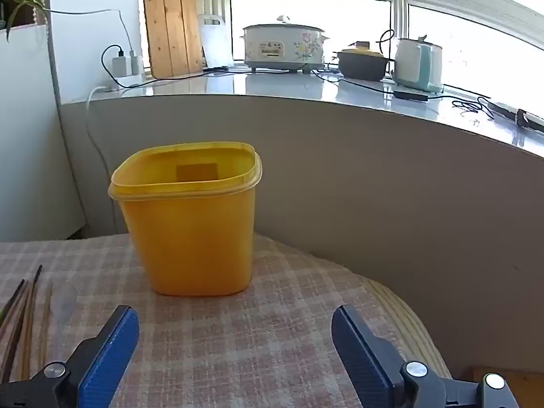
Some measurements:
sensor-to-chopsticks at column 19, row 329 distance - 27.0 cm
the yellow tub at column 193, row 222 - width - 12.1 cm
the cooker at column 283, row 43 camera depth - 70.9 cm
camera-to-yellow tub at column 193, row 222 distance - 26.0 cm
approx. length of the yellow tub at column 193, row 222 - 17.2 cm
